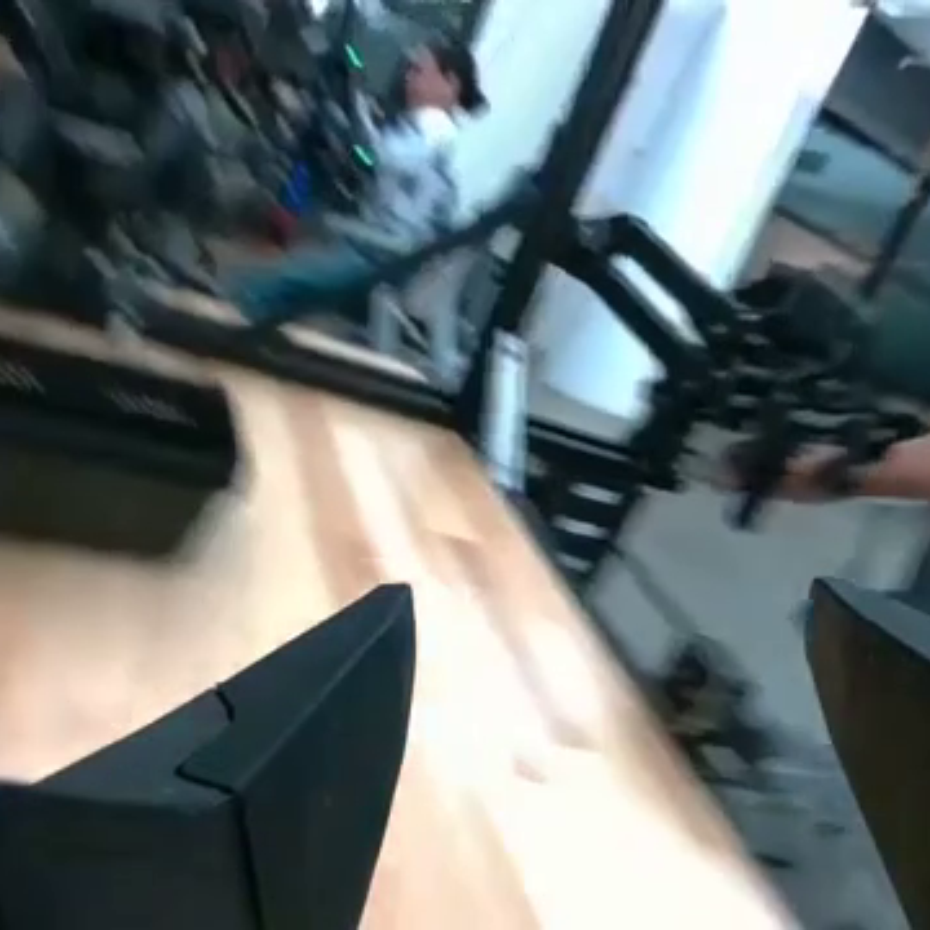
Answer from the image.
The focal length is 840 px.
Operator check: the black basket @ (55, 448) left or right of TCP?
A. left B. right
A
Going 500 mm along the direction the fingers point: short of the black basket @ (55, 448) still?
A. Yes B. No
B
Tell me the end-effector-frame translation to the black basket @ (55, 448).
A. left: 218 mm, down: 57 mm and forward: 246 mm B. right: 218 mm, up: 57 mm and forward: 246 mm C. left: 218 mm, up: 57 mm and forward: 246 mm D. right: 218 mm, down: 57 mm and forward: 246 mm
A
